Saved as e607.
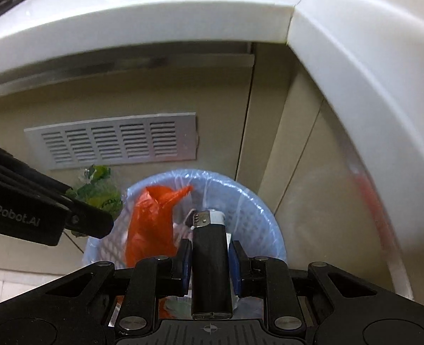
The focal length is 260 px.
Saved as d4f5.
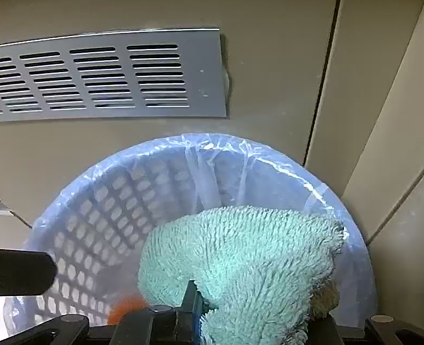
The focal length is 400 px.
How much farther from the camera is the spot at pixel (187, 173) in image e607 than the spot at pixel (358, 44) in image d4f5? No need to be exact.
17 centimeters
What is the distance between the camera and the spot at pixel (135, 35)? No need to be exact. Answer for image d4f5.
21 centimeters
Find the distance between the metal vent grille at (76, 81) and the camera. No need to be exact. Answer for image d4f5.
25 centimeters
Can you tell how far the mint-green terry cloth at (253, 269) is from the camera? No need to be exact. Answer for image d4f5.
10 centimeters
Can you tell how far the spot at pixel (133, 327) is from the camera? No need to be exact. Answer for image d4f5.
8 centimeters
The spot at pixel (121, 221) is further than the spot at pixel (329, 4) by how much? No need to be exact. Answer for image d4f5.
14 centimeters
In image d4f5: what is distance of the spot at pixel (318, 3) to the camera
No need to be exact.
18 centimeters
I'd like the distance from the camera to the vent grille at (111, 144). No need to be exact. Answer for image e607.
32 centimeters
